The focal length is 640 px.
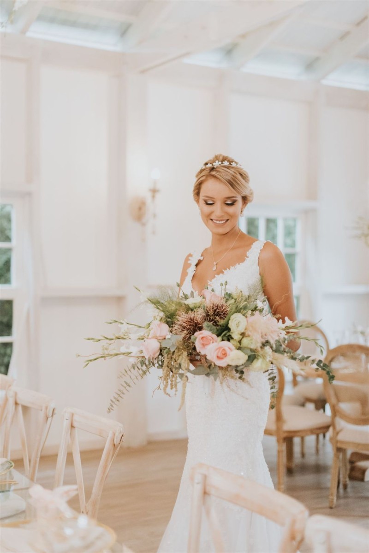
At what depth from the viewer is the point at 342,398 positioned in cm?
430

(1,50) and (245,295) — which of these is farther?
(1,50)

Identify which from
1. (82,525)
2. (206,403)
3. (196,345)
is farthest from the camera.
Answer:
(206,403)

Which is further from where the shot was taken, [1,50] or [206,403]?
[1,50]

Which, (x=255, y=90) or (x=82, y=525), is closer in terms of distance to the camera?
(x=82, y=525)

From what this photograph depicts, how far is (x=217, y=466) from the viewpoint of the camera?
2.48 metres

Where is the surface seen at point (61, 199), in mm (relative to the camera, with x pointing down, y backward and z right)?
(-661, -5555, -1061)

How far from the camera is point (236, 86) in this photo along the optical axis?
20.5ft

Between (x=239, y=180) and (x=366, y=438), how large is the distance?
7.97 feet

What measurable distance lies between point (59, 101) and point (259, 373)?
380cm

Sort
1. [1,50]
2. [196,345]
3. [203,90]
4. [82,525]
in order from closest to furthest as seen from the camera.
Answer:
[82,525] < [196,345] < [1,50] < [203,90]

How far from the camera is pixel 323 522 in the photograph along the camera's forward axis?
1.37 metres

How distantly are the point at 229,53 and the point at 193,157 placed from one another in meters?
1.11

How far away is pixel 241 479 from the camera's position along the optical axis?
1624 millimetres

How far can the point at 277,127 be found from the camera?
658 centimetres

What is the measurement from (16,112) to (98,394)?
253 centimetres

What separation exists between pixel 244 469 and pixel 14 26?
165 inches

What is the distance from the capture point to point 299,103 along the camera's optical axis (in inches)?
264

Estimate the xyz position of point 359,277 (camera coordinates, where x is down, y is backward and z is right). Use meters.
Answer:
(0.01, -7.16, 1.95)

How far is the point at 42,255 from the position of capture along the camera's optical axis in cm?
546

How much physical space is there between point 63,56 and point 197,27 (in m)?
1.27

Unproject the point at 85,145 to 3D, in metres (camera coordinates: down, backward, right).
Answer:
(-1.15, -5.64, -0.87)

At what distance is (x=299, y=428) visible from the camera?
454 centimetres
